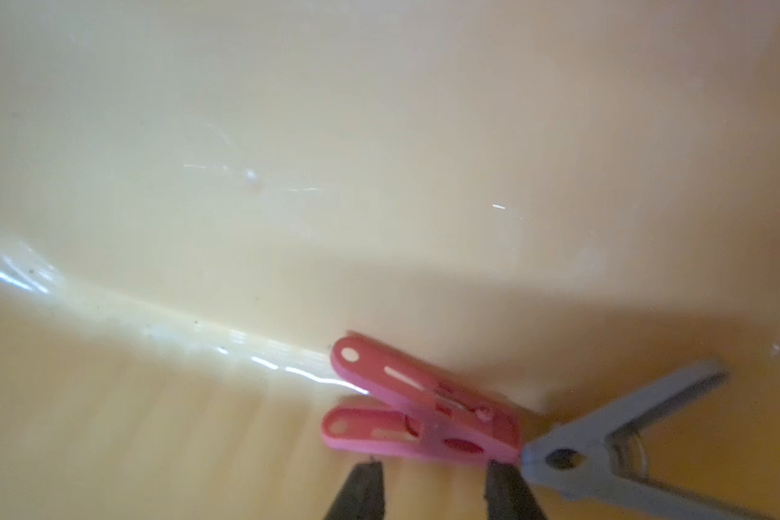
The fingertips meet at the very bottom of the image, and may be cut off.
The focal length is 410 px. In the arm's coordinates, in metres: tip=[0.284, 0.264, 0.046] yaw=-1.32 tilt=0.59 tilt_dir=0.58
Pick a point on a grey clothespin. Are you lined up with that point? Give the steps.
Grey clothespin: at (578, 460)
Going straight down, the gripper lands at: (451, 454)
Gap right in the picture ~ 0.035 m
Gap up in the picture ~ 0.000 m
Picture right, in the arm's axes = (cos(yaw), sin(yaw)) = (cos(-1.32), sin(-1.32)) = (0.248, -0.969)
Picture up, in the arm's axes = (-sin(yaw), cos(yaw)) = (0.969, 0.248)
Move = gap right * picture right + gap up * picture up = 0.035 * (0.248, -0.969) + 0.000 * (0.969, 0.248) = (0.009, -0.034) m
Goal = tip + move = (0.284, 0.264) + (0.009, -0.034) = (0.293, 0.230) m
Distance to move = sqrt(0.009**2 + (-0.034)**2) = 0.035 m
Lined up (within 0.02 m)? 0.035 >= 0.02, so no
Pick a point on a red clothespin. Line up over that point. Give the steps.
Red clothespin: at (431, 419)
Going straight down, the gripper lands at: (451, 454)
Gap right in the picture ~ -0.006 m
Gap up in the picture ~ 0.010 m
Picture right, in the arm's axes = (cos(yaw), sin(yaw)) = (cos(-1.32), sin(-1.32)) = (0.248, -0.969)
Picture up, in the arm's axes = (-sin(yaw), cos(yaw)) = (0.969, 0.248)
Move = gap right * picture right + gap up * picture up = -0.006 * (0.248, -0.969) + 0.010 * (0.969, 0.248) = (0.008, 0.008) m
Goal = tip + move = (0.284, 0.264) + (0.008, 0.008) = (0.292, 0.272) m
Distance to move = sqrt(0.008**2 + 0.008**2) = 0.011 m
Lined up already (within 0.02 m)? 0.011 < 0.02, so yes
